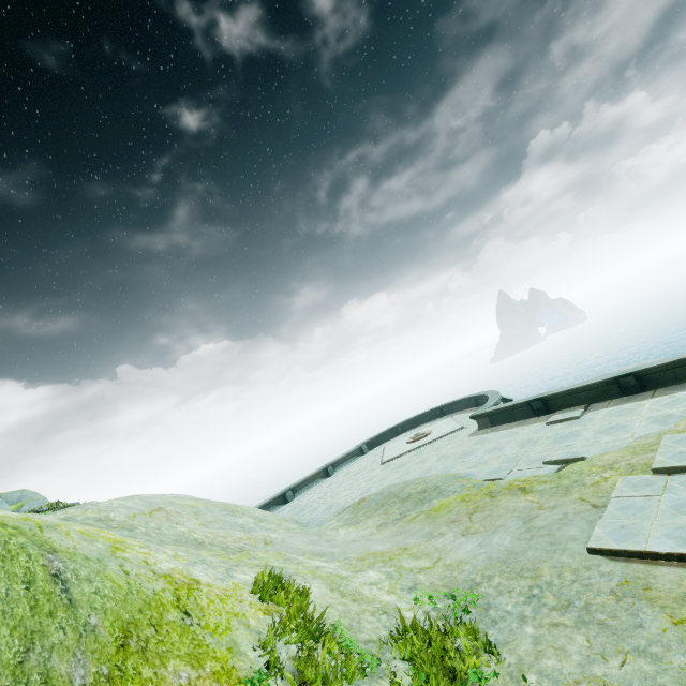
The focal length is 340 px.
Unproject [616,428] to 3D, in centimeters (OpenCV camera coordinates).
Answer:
(890, 277, 1115)

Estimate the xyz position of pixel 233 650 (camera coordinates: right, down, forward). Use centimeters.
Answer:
(-133, 372, 416)

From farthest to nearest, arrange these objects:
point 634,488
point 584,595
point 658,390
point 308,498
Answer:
1. point 308,498
2. point 658,390
3. point 634,488
4. point 584,595

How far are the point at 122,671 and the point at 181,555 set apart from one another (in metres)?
2.06

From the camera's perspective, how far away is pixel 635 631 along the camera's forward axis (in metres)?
3.99

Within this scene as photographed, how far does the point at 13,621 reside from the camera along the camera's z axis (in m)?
3.41

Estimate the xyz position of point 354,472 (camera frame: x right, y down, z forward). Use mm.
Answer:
(763, 8755, 23250)

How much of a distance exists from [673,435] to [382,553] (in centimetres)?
694

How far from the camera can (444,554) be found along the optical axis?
7418mm

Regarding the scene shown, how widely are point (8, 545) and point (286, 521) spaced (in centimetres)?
1414

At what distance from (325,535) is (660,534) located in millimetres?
8185

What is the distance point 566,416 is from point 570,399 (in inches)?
60.2

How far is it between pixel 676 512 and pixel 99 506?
16042 millimetres

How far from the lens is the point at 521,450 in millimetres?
13062

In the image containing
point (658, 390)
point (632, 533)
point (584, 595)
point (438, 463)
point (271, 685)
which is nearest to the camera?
point (271, 685)

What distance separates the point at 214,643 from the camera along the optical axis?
414cm

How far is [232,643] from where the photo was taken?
423 centimetres

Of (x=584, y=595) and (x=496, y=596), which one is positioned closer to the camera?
(x=584, y=595)

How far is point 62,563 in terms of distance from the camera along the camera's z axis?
13.2 ft

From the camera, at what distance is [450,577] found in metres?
6.53

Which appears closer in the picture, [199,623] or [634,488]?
[199,623]

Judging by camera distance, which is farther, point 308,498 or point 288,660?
point 308,498

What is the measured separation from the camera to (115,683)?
3375 mm
